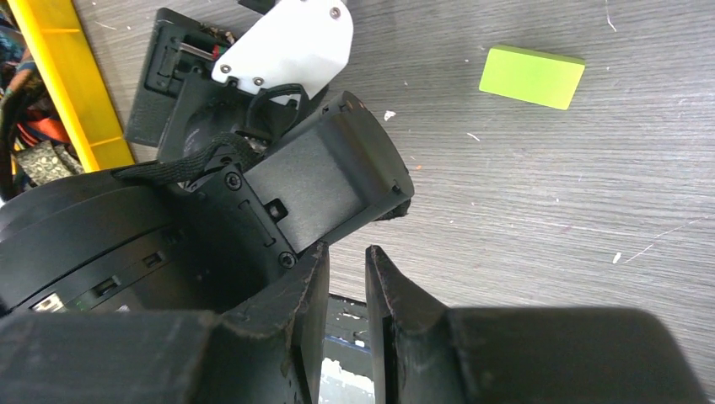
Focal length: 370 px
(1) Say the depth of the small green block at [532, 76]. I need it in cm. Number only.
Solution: 19.9
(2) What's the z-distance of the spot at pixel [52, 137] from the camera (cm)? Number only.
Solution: 43.0
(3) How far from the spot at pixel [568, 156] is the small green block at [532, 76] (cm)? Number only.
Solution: 6.3
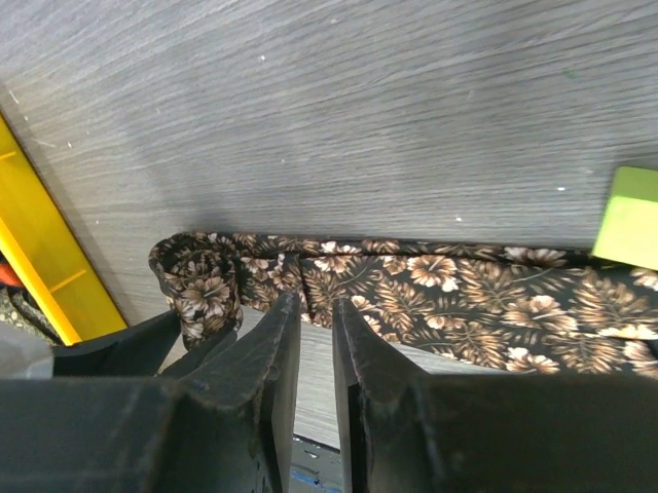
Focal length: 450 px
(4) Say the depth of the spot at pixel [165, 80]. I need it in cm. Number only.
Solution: 25.9
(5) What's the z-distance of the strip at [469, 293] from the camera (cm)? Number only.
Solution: 21.0
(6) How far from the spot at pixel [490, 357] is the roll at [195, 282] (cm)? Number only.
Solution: 18.0
